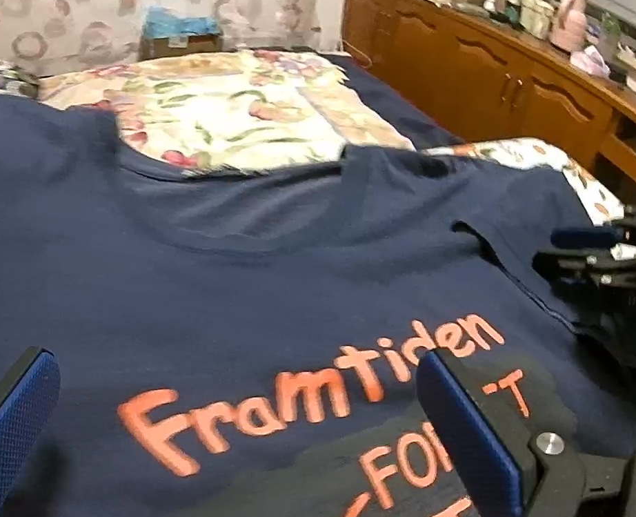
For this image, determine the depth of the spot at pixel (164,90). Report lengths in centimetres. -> 97.7 cm
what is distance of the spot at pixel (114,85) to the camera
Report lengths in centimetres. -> 96.8 cm
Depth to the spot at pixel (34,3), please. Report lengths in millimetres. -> 1229 mm
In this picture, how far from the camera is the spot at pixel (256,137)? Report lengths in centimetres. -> 86.0 cm
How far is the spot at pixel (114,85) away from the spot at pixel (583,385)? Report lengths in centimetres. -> 115.7 cm
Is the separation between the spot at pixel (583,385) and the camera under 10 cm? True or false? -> false
